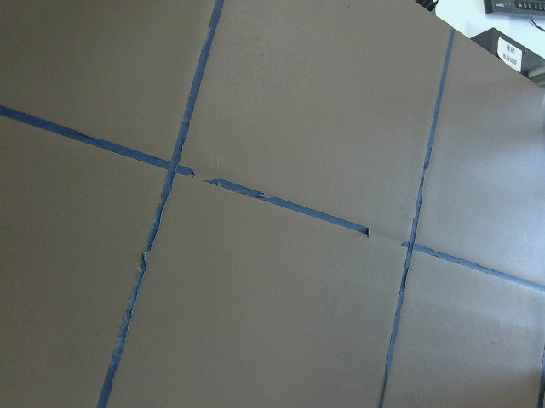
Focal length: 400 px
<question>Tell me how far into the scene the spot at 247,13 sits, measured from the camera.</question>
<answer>Approximately 52.8 centimeters</answer>
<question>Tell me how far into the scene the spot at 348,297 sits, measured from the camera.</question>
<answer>Approximately 58.0 centimeters</answer>
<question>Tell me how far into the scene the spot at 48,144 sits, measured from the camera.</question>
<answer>Approximately 42.0 centimeters</answer>
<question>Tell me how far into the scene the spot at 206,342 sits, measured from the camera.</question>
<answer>Approximately 48.5 centimeters</answer>
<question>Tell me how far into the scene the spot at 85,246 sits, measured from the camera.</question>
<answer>Approximately 43.1 centimeters</answer>
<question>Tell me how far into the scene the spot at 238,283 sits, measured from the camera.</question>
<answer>Approximately 50.6 centimeters</answer>
